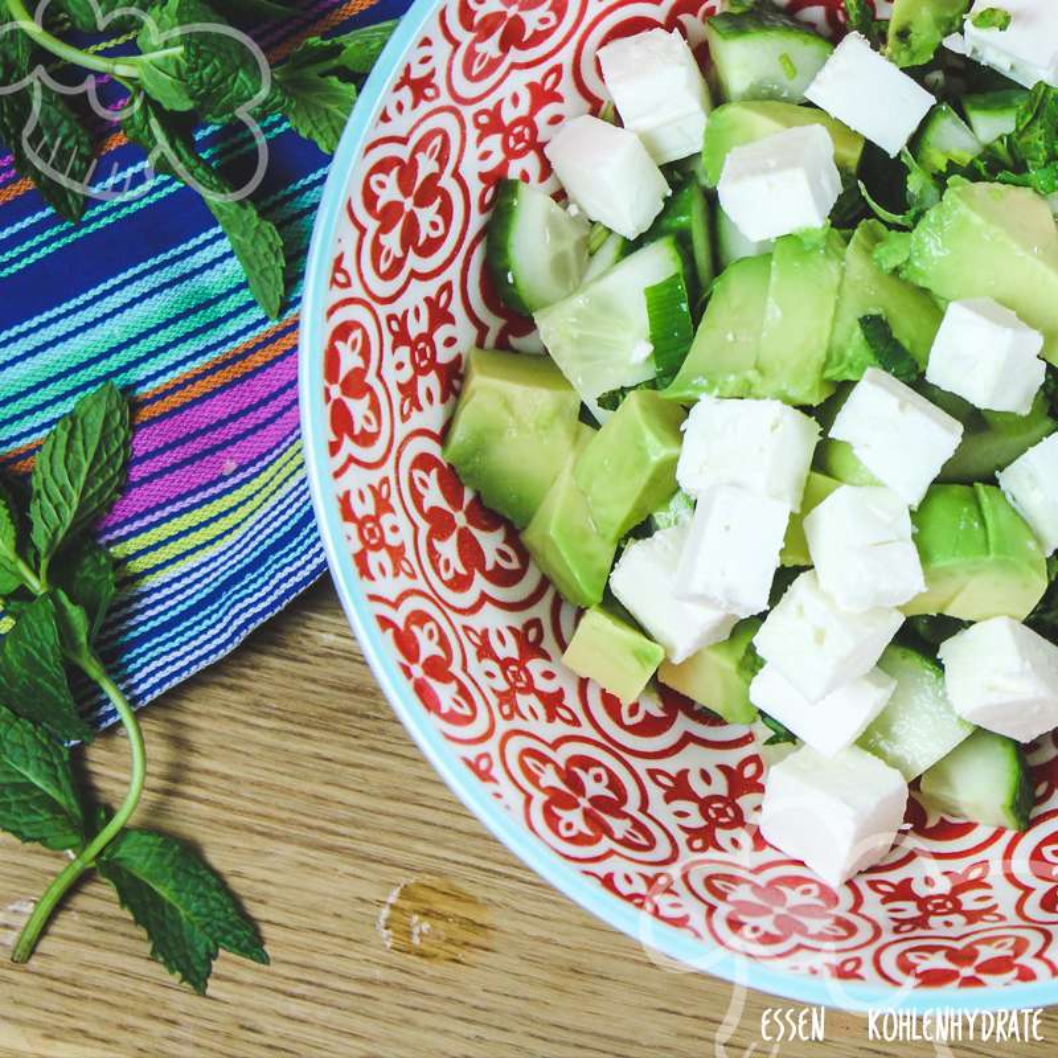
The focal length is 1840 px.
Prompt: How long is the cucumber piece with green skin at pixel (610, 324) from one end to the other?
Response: roughly 2.6 centimetres

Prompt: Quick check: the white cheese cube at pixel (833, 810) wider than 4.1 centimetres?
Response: no

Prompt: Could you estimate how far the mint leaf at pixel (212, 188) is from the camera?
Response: roughly 27.7 centimetres

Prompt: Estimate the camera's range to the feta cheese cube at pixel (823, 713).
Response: roughly 26.1 centimetres

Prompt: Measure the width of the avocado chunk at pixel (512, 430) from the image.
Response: roughly 1.9 centimetres

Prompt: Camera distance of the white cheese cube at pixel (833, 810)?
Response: roughly 26.0 centimetres

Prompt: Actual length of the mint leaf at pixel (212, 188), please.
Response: roughly 3.6 centimetres

